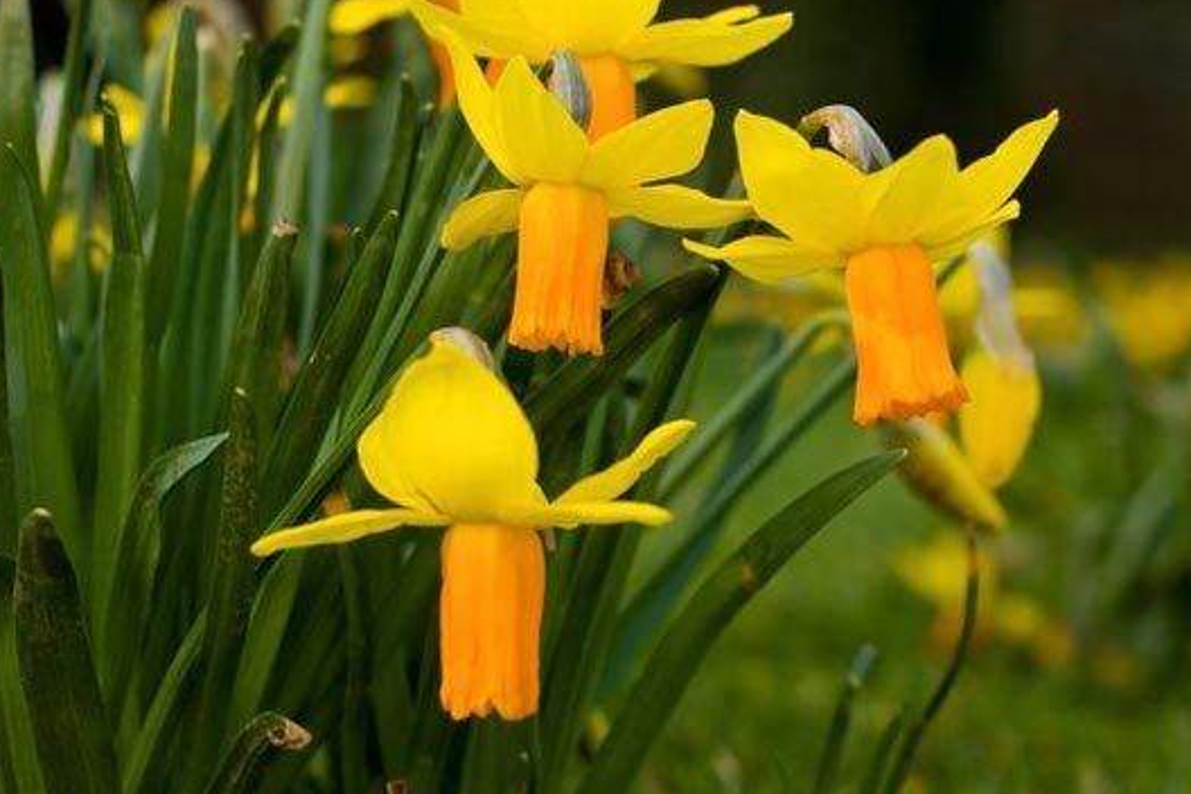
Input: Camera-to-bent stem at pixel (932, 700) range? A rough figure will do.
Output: ~21 in
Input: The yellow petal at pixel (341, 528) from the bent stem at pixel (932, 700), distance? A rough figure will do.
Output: ~6 in
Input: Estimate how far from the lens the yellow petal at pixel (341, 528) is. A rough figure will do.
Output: ~17 in
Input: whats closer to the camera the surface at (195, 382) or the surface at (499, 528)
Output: the surface at (499, 528)
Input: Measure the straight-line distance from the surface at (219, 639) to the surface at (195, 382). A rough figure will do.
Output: ~3 in
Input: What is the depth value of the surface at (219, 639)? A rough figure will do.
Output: ~19 in
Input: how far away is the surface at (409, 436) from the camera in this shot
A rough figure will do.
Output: ~17 in
